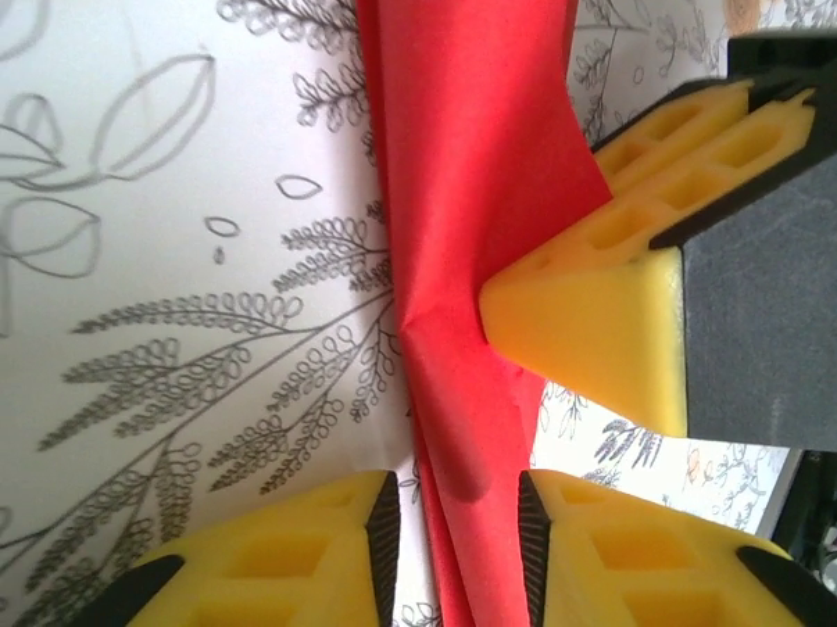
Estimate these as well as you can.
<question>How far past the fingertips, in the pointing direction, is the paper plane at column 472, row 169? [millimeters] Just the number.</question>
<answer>24</answer>
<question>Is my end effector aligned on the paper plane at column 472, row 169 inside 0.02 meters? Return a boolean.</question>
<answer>false</answer>
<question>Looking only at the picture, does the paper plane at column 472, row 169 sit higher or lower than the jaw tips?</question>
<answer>higher</answer>
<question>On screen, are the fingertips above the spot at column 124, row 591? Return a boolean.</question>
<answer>true</answer>
